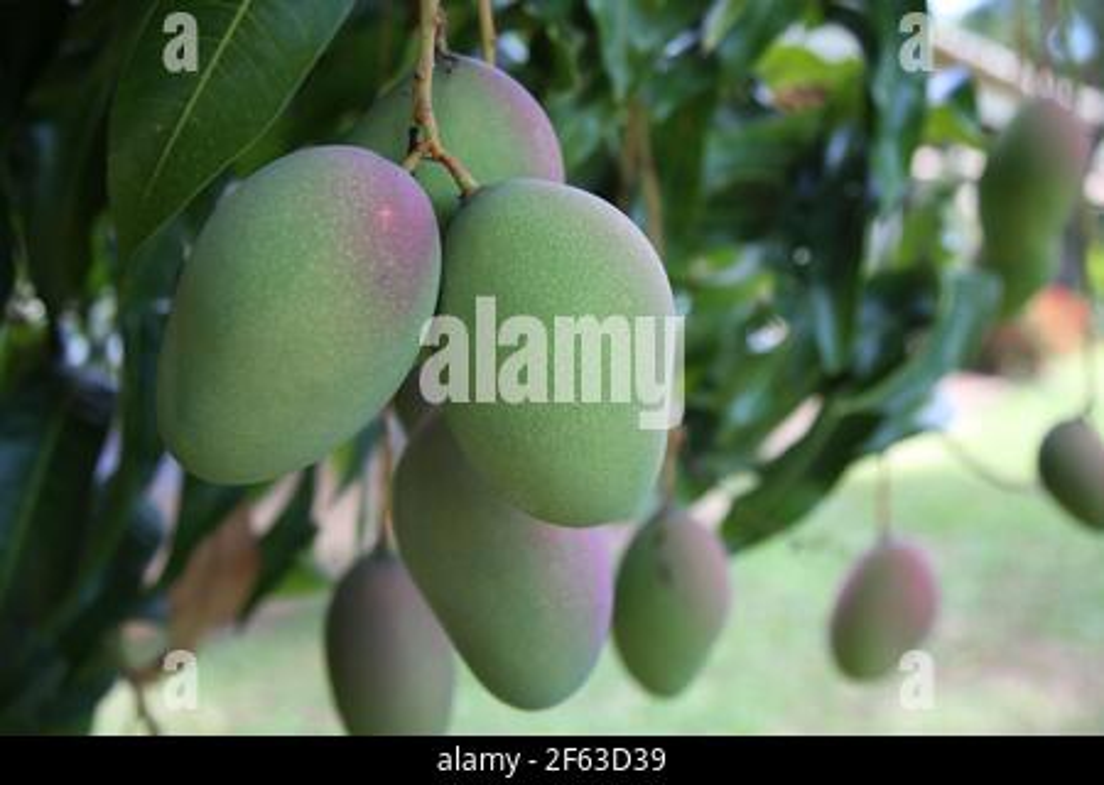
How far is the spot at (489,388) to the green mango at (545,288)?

About 3.7 centimeters.

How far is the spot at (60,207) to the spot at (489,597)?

About 34.4 centimeters.

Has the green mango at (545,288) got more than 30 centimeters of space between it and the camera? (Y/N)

Y.

